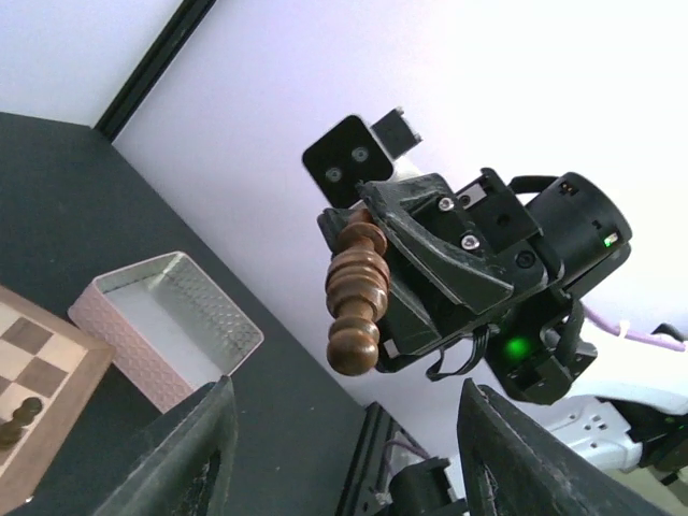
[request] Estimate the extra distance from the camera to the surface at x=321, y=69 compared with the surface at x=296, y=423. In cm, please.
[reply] about 12.9 cm
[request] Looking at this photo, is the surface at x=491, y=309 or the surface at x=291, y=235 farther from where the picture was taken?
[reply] the surface at x=291, y=235
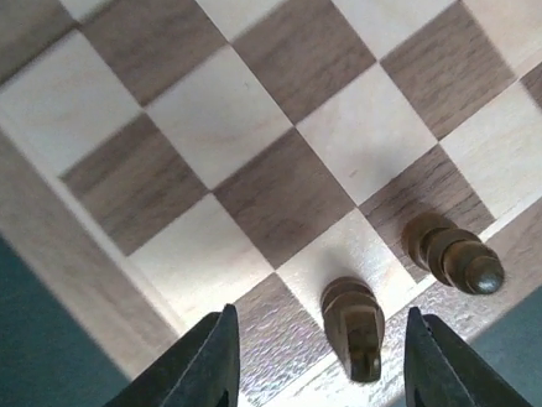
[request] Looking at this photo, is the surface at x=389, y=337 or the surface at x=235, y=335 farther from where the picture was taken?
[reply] the surface at x=389, y=337
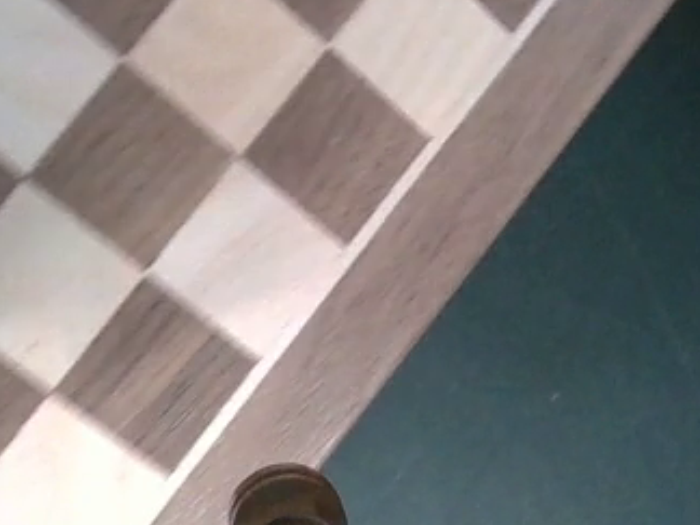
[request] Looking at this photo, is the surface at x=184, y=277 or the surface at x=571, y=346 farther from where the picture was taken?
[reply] the surface at x=571, y=346
